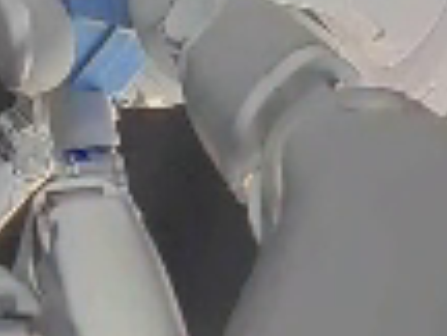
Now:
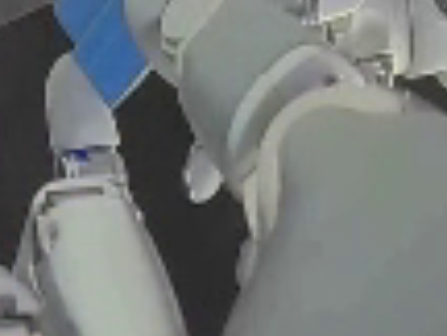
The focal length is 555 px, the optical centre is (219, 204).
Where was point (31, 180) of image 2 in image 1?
out of view
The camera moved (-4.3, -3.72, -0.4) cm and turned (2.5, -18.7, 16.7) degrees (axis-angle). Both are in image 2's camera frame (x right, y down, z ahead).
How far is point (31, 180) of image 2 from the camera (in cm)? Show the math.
Same point in image 1: out of view, so can't triangulate
Estimated depth ~ 93.1 cm
